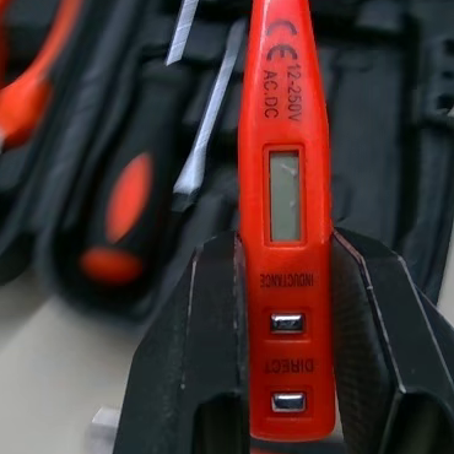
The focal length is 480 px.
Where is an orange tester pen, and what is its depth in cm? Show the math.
Position in the image: (286, 118)
Edge pixels: (239, 207), (330, 205)
Size in the image = sqrt((330 - 239)^2 + (207 - 205)^2) = 91 px
Actual size: about 1.7 cm
Depth = focal length * actual size / size in the image = 480 * 1.7 / 91 = 9.0 cm
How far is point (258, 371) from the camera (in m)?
0.09
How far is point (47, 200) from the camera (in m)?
0.20
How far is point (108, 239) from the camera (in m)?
0.19
